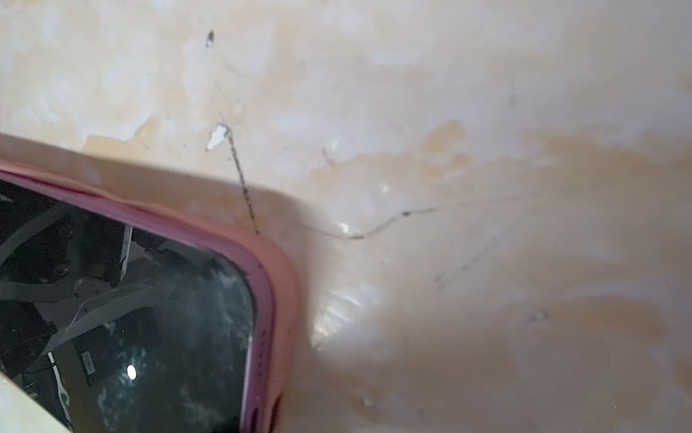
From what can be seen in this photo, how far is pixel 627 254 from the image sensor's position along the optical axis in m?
0.077

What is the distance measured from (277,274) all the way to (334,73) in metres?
0.040

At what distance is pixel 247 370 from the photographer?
0.082 metres

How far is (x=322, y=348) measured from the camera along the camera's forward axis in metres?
0.094

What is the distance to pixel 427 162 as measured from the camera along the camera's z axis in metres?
0.083

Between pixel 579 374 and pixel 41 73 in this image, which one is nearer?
pixel 579 374

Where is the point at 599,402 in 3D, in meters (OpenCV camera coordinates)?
(0.039, 0.028, 0.081)

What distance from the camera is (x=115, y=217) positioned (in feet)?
0.294

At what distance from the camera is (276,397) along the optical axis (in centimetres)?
9.4

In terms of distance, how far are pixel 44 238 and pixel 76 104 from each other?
0.039 meters

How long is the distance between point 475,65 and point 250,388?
2.72 inches

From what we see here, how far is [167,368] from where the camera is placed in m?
0.089

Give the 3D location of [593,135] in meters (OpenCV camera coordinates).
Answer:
(0.035, -0.011, 0.076)

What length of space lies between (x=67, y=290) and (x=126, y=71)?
0.058 metres

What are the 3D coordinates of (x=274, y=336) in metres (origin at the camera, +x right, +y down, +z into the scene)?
(-0.016, 0.024, 0.088)

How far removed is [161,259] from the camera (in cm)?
8.6

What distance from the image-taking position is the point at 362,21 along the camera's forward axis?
0.271ft

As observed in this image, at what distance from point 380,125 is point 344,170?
0.010 meters

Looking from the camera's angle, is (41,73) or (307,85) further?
(41,73)

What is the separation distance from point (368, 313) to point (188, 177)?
2.06 inches
